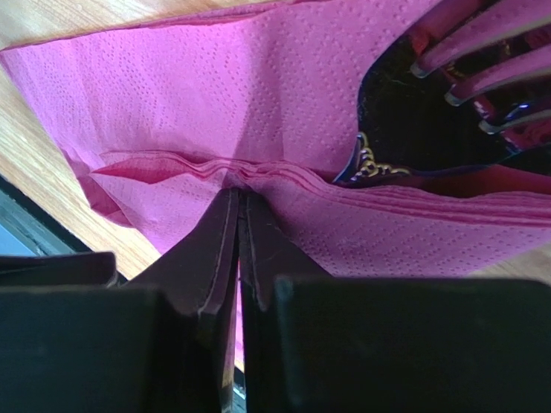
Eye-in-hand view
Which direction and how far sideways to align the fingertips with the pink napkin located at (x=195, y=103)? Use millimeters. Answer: Roughly 11 millimeters to the left.
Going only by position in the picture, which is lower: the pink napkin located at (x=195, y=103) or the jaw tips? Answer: The jaw tips are lower in the picture.
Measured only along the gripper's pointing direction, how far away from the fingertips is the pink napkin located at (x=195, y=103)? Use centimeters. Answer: 0.8 centimeters from the fingertips.
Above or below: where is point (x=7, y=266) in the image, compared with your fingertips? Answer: Point (x=7, y=266) appears below the fingertips in the image.
